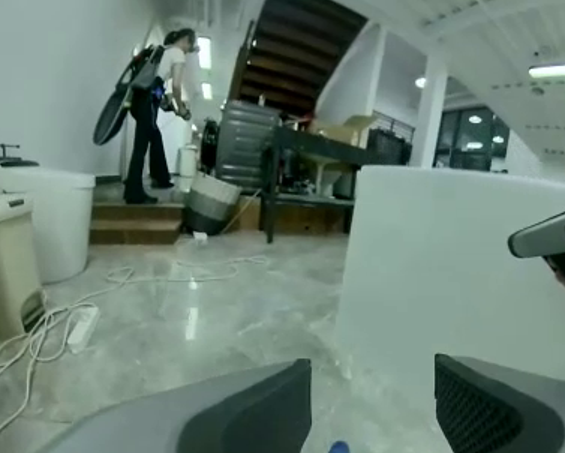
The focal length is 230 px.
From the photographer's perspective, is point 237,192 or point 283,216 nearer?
point 237,192

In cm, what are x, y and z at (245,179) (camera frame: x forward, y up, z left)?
(223.1, 44.1, 35.9)

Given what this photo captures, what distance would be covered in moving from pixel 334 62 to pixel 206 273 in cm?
333.5

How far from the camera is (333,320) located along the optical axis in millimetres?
806

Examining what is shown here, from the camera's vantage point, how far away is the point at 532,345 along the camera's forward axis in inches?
7.02

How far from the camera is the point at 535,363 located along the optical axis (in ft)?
0.543

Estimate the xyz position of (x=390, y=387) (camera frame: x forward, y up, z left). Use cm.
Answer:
(46.8, -43.4, -25.6)

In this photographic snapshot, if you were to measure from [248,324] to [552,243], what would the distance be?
82.7 cm

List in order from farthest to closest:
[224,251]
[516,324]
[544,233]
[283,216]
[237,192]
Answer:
[283,216], [237,192], [224,251], [516,324], [544,233]

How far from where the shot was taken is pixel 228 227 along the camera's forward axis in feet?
6.905

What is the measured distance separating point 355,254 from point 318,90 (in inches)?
143.98

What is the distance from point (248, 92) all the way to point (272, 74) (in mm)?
464

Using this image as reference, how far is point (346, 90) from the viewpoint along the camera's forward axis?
286.8 cm

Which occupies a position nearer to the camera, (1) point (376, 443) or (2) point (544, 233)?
(2) point (544, 233)

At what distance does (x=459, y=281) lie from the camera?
327mm

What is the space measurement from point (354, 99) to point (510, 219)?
296.3 centimetres

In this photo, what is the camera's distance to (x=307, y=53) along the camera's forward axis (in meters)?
2.900

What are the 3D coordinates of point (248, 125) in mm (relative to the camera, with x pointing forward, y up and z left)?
(2120, 923, 349)

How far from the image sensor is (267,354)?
0.630m

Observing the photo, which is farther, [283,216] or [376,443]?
[283,216]

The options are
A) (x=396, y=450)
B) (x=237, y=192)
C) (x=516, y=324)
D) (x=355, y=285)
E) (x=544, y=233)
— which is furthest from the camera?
(x=237, y=192)

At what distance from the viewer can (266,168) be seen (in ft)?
7.334

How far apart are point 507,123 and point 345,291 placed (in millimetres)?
5372
